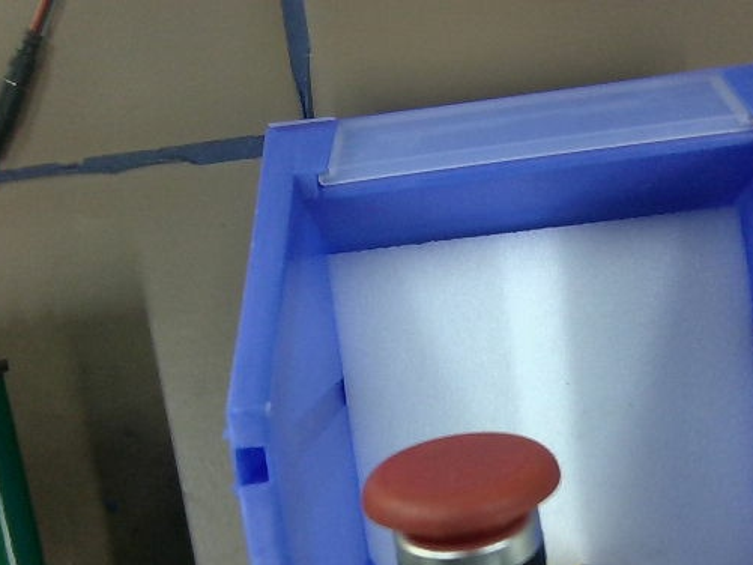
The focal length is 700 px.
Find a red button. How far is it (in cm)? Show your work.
Position in the image: (463, 487)
Endpoints: (362, 498), (557, 485)
Apparent size = √((557 - 362)² + (498 - 485)²) = 195 px
Actual size ≈ 4.2 cm
Depth = focal length · actual size / apparent size = 700 · 4.2 / 195 = 15.1 cm
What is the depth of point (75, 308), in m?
0.329
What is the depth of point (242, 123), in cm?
31.7
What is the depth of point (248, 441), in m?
0.192
